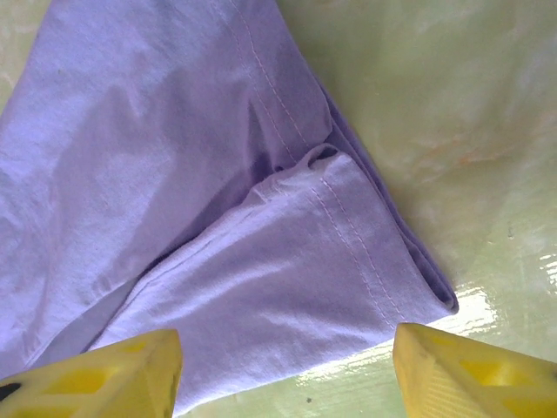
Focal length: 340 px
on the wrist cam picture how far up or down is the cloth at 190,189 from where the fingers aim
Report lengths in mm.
Move 15 mm up.
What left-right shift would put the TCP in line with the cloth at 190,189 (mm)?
43 mm left, roughly.
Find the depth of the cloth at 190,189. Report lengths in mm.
Depth: 155 mm.
